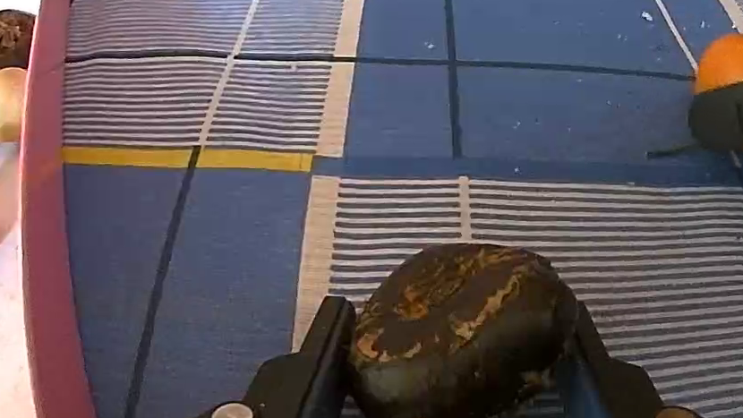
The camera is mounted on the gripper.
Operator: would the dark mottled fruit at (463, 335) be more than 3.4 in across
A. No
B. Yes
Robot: A
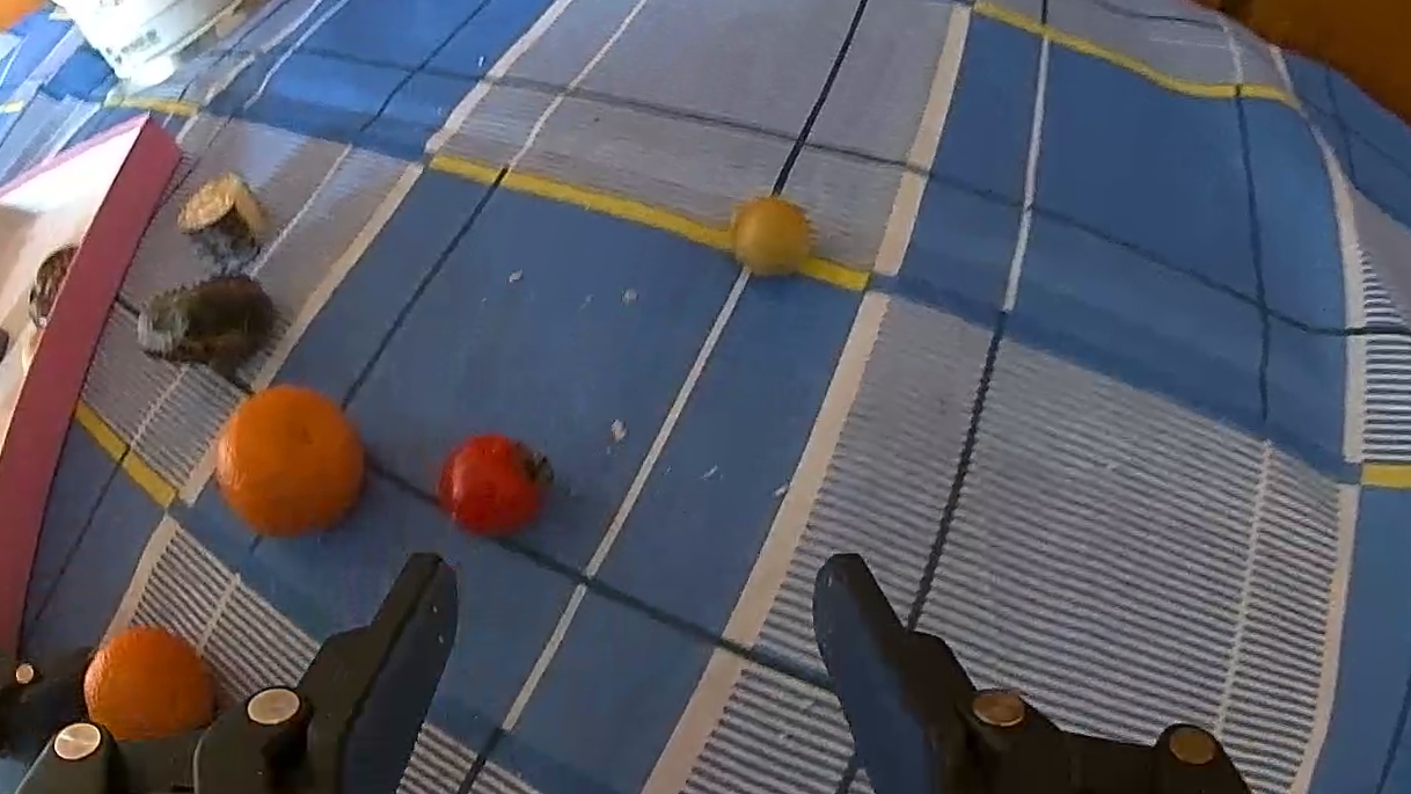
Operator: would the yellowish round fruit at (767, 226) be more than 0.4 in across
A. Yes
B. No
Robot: A
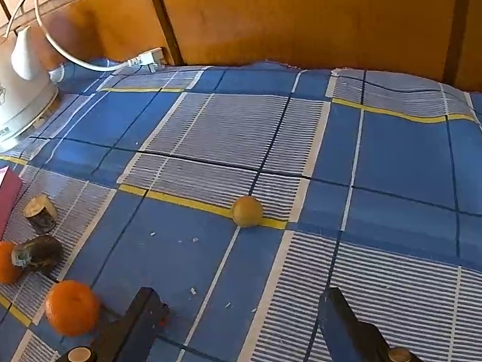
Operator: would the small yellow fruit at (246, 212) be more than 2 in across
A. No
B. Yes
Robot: A
